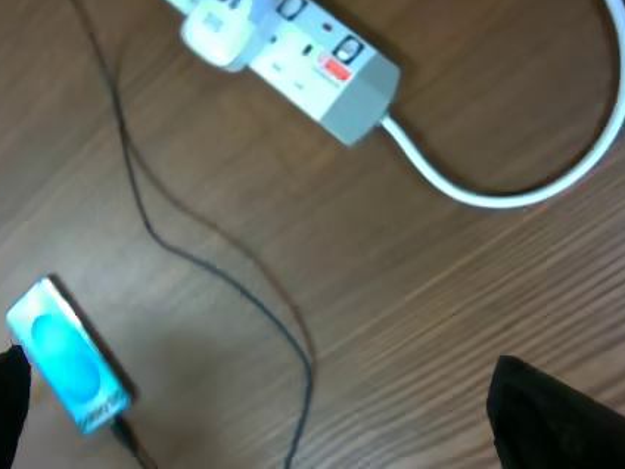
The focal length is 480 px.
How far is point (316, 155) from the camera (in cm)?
38.0
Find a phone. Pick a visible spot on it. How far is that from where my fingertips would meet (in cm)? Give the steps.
Where the fingertips would meet: pixel (258, 377), depth ≈ 9.5 cm
Phone: pixel (62, 350), depth ≈ 45.3 cm
Forward = object depth − fingertip depth = 45.3 − 9.5 = 35.8 cm
Right of the fingertips ≈ -18.6 cm
Down from the fingertips ≈ 10.6 cm
Total distance = √(forward² + right² + down²) = √(35.8² + (-18.6)² + 10.6²) = 41.7 cm
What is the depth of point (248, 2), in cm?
32.9
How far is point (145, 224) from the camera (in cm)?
42.8
